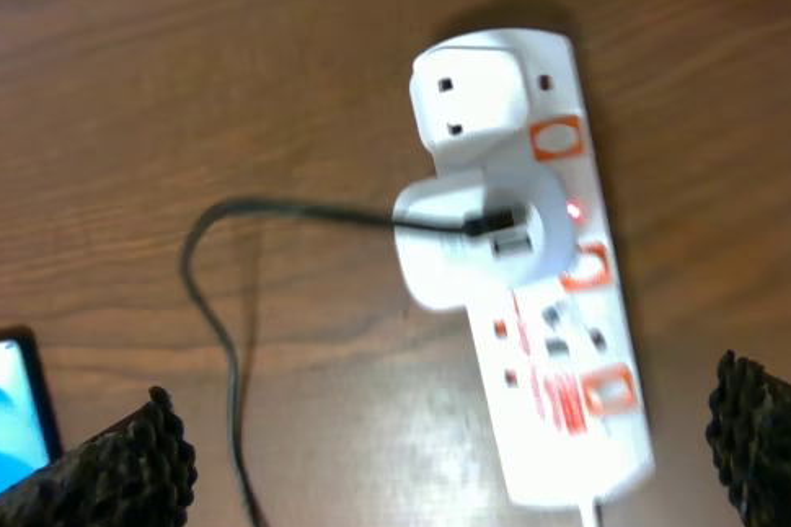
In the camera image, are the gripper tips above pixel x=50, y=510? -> yes
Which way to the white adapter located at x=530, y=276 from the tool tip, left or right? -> right
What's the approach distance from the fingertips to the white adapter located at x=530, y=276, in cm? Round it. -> 10
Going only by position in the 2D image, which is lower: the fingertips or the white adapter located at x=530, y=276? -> the fingertips
